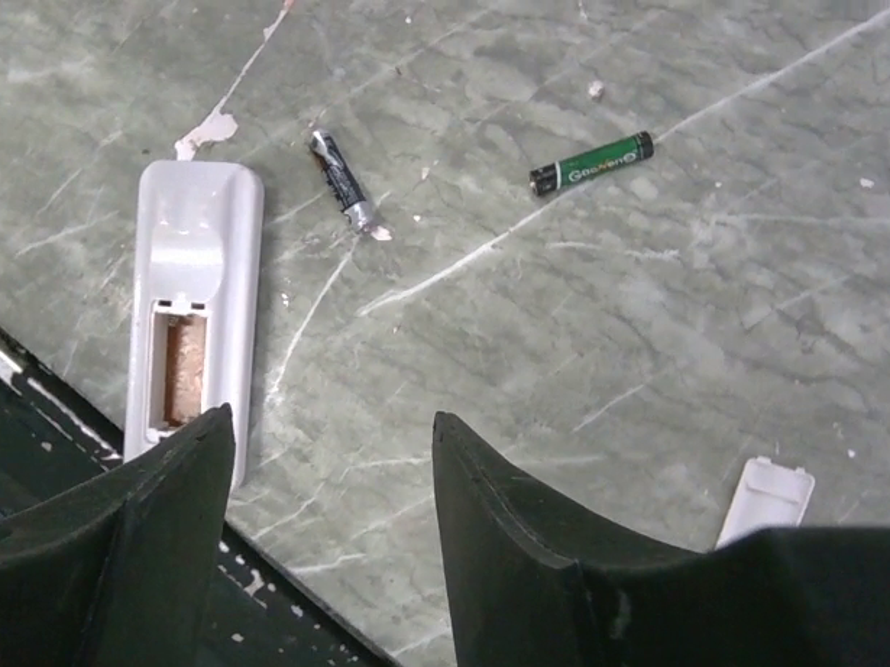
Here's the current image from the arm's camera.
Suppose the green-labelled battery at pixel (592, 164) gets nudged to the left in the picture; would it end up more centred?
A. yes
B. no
A. yes
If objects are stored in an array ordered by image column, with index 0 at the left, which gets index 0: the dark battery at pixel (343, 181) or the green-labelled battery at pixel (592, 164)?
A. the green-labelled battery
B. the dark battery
B. the dark battery
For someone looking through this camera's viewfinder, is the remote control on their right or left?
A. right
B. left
B. left
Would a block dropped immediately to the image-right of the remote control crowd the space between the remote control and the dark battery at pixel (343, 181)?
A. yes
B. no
A. yes
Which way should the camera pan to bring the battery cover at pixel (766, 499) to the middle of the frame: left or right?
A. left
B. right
B. right
